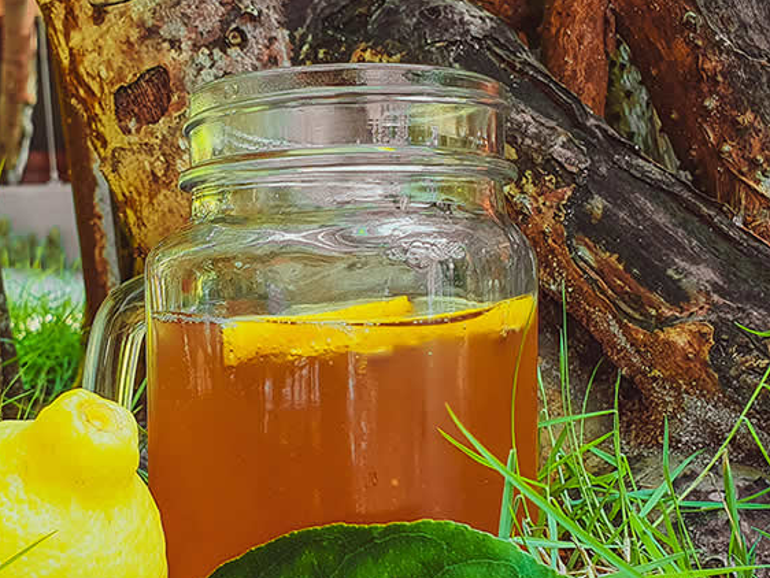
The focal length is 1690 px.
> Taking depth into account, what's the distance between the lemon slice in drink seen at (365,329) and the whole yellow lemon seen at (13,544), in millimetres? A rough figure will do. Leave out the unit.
86
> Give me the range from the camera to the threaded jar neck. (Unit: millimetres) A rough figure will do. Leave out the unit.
351
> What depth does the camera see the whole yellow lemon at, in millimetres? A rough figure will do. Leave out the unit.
305
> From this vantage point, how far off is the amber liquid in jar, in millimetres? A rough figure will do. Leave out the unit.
342
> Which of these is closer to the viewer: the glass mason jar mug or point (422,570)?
point (422,570)
